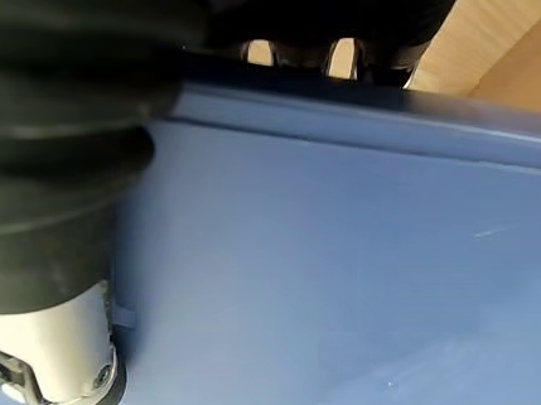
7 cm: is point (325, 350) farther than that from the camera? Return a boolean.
True
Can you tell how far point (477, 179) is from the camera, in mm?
142
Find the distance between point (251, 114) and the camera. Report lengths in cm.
10.4
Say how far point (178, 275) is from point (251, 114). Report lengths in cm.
6.7
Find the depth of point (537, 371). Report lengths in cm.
16.2
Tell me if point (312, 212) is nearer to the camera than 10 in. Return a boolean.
True
